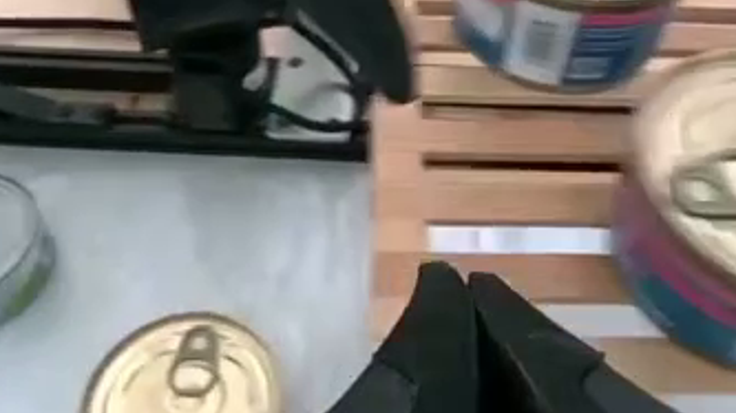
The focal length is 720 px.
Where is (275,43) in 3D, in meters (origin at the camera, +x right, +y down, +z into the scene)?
(-0.064, -0.115, 0.499)

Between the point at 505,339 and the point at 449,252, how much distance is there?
0.438 ft

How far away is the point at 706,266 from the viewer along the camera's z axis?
166 millimetres

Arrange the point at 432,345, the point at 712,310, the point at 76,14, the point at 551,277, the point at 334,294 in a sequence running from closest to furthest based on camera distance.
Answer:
1. the point at 432,345
2. the point at 712,310
3. the point at 551,277
4. the point at 334,294
5. the point at 76,14

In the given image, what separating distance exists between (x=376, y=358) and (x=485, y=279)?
0.031 m

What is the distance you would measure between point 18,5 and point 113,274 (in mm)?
253

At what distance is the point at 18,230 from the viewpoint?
380 millimetres

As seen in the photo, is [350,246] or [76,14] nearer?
[350,246]

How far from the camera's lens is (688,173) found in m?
0.179

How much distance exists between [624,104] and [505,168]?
0.050 meters

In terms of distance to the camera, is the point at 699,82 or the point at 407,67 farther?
the point at 699,82

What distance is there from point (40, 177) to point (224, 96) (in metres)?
0.124

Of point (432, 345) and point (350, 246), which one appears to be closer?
point (432, 345)

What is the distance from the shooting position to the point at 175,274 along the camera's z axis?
40.3 centimetres

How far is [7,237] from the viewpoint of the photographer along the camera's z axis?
37.8cm

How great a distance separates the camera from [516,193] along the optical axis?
0.223 m

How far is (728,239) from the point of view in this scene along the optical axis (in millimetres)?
167

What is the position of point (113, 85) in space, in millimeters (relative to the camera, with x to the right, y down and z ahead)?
(-168, -81, 479)

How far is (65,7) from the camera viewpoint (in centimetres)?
52.9

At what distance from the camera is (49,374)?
0.367 metres

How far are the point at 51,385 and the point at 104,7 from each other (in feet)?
0.953

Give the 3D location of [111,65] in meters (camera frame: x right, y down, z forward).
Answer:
(-0.170, -0.094, 0.479)

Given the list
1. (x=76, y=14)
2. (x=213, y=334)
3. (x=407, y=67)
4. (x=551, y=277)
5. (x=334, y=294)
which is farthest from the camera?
(x=76, y=14)
